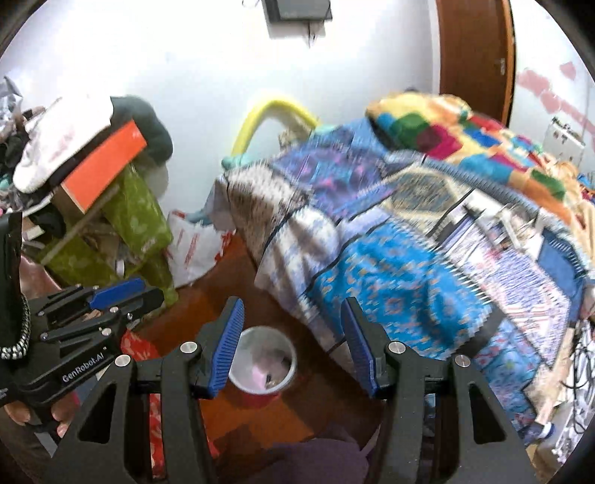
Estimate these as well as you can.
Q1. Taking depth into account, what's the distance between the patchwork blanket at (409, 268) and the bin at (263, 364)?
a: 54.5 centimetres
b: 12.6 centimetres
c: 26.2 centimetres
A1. a

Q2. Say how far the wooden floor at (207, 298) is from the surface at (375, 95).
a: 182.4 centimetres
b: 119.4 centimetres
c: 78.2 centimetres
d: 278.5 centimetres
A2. a

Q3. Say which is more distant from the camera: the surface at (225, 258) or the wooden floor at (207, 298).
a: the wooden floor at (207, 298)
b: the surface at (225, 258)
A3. b

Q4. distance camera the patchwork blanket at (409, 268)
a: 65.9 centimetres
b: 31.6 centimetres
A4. b

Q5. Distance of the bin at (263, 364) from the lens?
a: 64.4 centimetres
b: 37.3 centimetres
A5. a

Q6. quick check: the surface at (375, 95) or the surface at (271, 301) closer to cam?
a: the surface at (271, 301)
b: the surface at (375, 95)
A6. a

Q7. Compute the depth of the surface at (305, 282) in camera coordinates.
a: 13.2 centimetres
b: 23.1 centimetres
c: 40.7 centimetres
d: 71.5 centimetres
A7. c

